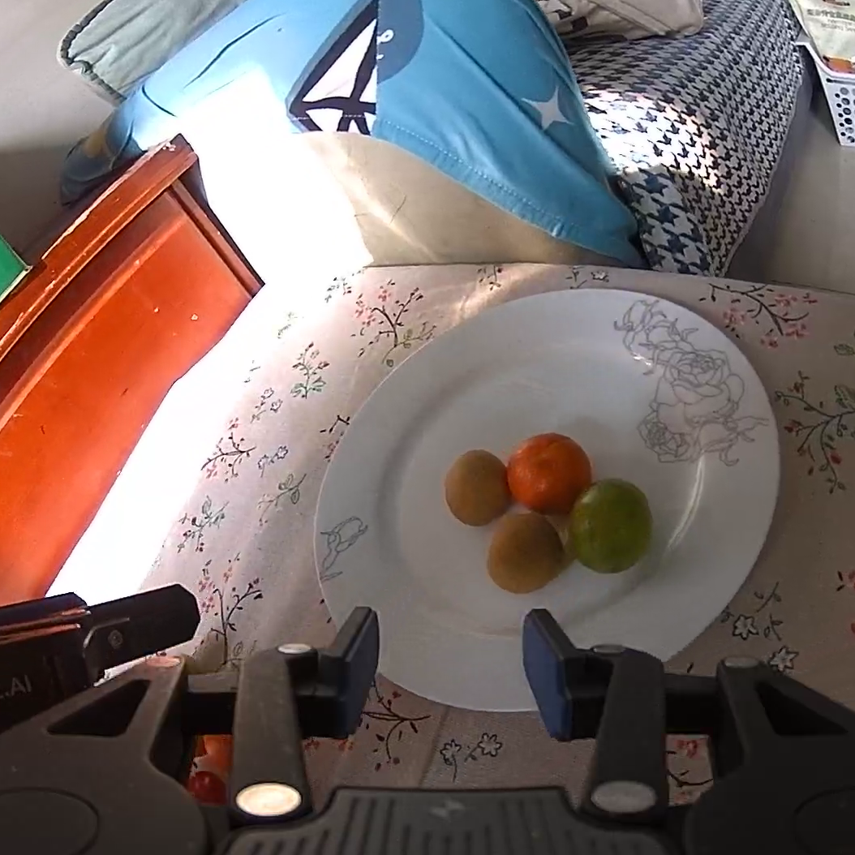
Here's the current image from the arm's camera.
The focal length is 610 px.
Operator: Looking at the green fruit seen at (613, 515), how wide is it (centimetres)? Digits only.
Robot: 2.8
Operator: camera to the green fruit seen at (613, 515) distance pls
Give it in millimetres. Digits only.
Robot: 196
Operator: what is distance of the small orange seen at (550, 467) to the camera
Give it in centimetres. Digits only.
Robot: 22.3
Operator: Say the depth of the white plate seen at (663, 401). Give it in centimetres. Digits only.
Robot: 24.3
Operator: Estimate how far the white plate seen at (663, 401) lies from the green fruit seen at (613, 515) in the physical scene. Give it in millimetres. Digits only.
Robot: 74
